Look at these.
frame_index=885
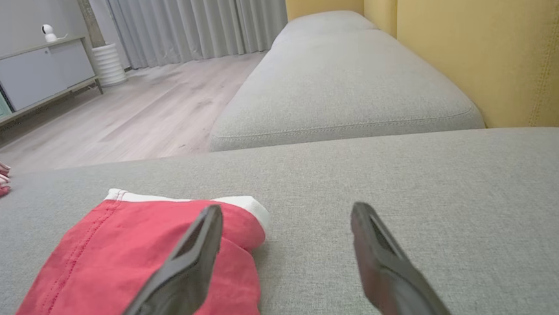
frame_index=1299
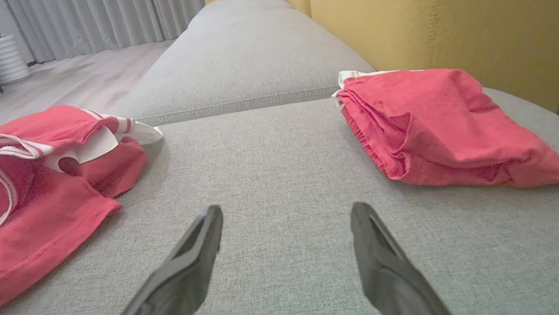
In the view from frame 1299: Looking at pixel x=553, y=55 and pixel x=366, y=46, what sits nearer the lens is pixel x=553, y=55.
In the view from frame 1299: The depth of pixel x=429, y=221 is 0.7 feet.
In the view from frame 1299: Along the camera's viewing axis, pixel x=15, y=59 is 9.4 feet out.
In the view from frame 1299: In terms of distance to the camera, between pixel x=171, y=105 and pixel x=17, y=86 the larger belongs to pixel x=17, y=86.
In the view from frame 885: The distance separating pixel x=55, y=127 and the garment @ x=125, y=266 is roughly 8.3 feet.
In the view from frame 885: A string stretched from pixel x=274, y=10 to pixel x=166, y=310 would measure 12.8 feet.
